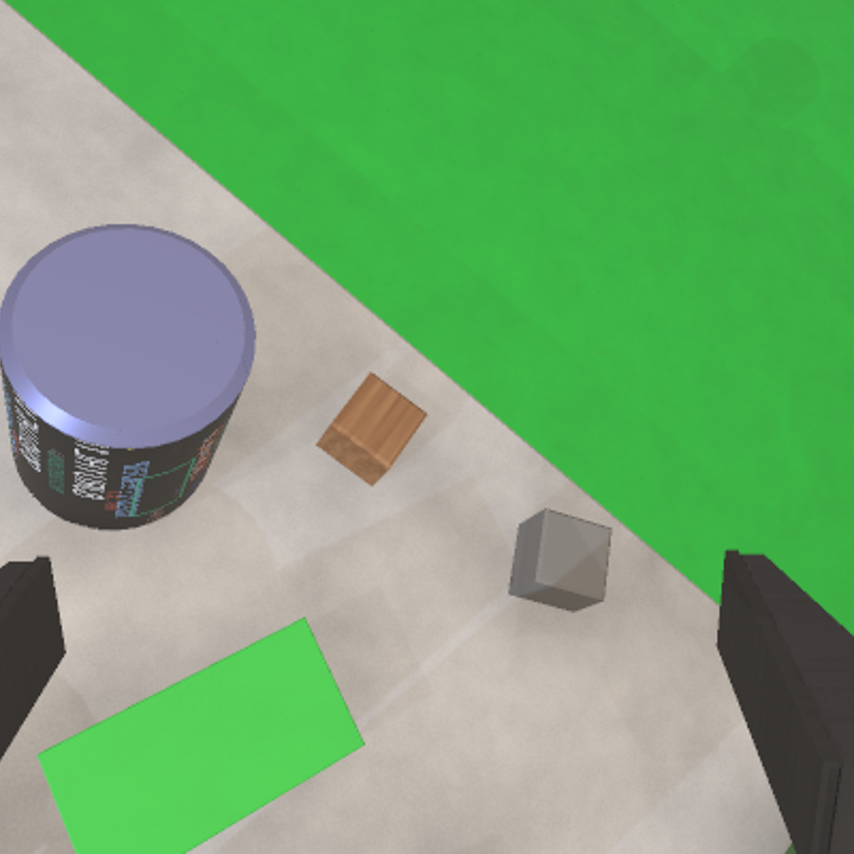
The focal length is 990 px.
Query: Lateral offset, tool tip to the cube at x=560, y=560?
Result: 1.9 inches to the right
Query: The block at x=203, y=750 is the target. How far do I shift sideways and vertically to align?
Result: 2.8 inches to the left and 5.7 inches down
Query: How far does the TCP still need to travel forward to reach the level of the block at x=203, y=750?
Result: 5.4 inches
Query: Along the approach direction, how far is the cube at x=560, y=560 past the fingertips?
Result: 9.6 inches
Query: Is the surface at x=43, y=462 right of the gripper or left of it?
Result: Left
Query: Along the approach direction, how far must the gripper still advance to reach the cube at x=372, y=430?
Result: 10.2 inches
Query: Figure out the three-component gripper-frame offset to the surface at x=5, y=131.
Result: 7.4 inches to the left, 0.6 inches up and 12.9 inches forward
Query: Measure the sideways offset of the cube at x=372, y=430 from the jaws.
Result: 1.1 inches to the left
